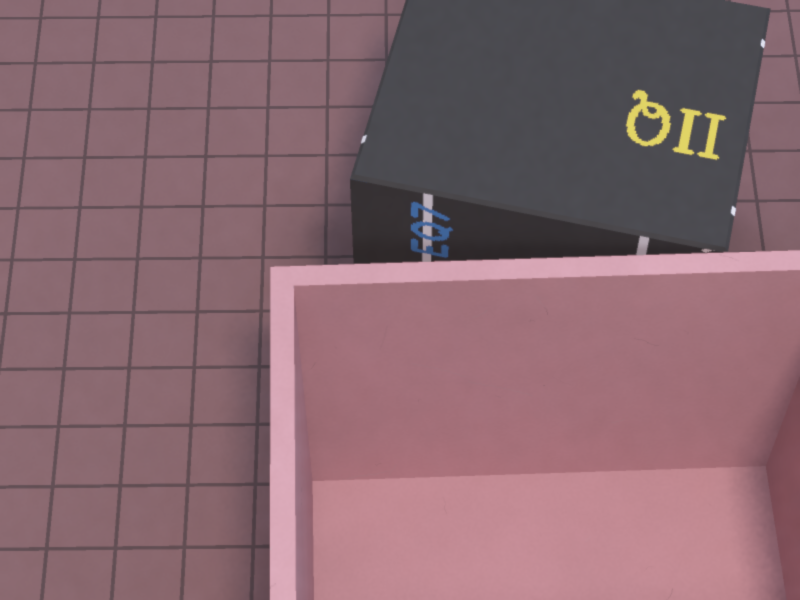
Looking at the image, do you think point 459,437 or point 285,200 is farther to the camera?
point 285,200

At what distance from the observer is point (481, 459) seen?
0.42 m

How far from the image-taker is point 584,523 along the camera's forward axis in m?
0.42

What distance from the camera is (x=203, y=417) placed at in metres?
0.44

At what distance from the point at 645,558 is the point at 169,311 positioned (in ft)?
0.43

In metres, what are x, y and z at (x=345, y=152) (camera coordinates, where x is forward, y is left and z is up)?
(0.483, 0.014, 0.039)

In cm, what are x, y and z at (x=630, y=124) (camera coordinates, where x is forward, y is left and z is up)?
(38.6, -4.9, 3.7)

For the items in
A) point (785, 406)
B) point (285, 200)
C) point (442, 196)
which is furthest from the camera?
point (285, 200)

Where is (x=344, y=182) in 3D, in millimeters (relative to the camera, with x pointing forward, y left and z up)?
(478, 14, 31)

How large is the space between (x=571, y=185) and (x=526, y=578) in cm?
9.5

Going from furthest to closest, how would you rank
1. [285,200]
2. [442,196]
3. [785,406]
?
1. [285,200]
2. [785,406]
3. [442,196]

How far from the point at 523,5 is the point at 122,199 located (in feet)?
0.42

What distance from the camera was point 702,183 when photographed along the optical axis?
1.240 ft

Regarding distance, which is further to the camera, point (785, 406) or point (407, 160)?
point (785, 406)

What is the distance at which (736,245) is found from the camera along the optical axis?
467 millimetres

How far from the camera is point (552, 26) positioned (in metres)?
0.40

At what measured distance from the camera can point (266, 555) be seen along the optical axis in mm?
423

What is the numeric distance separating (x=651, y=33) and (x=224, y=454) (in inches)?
5.53

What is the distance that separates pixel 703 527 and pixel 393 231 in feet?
0.34

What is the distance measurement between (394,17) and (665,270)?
6.87 inches

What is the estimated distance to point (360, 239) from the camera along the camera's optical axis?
39.8 cm

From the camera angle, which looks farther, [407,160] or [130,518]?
[130,518]

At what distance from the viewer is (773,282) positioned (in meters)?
0.36
